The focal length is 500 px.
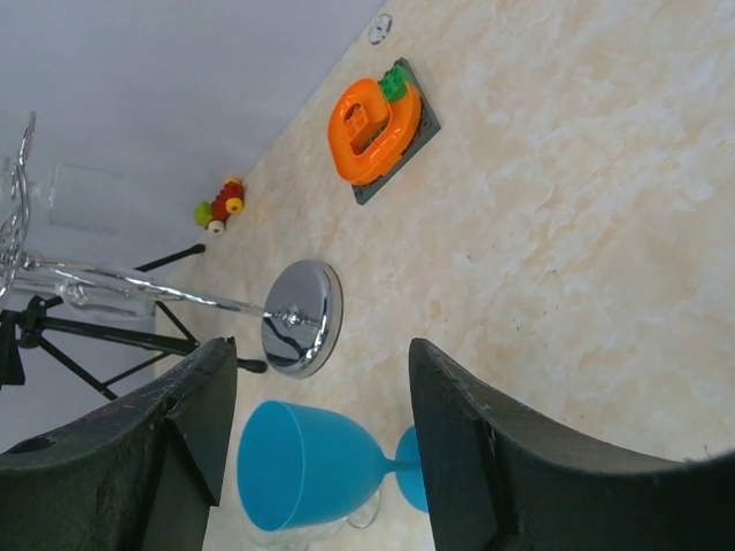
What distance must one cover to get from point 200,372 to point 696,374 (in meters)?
0.312

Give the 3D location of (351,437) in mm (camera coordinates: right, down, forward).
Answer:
(-11, 111, 338)

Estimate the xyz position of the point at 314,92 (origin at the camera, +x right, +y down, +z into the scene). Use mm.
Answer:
(-81, -275, 741)

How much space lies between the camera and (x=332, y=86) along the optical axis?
70.3 cm

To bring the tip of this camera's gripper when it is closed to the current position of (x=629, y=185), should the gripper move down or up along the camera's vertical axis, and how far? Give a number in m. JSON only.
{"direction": "up", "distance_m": 0.086}

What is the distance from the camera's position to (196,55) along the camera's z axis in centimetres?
65.7

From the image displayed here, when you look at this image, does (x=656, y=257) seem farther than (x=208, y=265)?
No

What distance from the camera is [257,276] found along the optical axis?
739mm

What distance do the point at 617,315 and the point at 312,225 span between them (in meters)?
0.402

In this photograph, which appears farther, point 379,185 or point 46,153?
point 46,153

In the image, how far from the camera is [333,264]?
606 millimetres

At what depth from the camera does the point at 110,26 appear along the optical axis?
0.599 meters

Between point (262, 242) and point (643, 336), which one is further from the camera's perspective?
point (262, 242)

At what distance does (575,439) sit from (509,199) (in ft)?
1.255

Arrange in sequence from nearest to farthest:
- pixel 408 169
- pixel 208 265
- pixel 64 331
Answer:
pixel 408 169
pixel 64 331
pixel 208 265

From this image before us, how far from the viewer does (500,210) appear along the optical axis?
443mm

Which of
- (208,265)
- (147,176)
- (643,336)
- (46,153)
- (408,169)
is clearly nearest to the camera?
(643,336)

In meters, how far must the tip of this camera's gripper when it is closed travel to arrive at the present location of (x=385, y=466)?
0.250

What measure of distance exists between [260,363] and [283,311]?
0.105 meters

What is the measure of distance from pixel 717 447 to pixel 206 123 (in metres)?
0.719

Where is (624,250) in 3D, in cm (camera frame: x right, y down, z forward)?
(17.8, -1.7, 35.8)

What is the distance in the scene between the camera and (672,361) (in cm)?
32.1

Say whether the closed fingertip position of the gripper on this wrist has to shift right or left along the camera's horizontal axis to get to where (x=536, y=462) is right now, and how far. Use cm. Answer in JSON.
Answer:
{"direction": "right", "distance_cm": 3.6}

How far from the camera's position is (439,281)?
0.476m

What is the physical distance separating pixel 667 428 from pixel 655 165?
0.576 feet

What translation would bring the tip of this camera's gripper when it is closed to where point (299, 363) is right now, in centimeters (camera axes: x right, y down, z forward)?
(-6.7, 8.2, 43.5)

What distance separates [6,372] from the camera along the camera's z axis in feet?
1.625
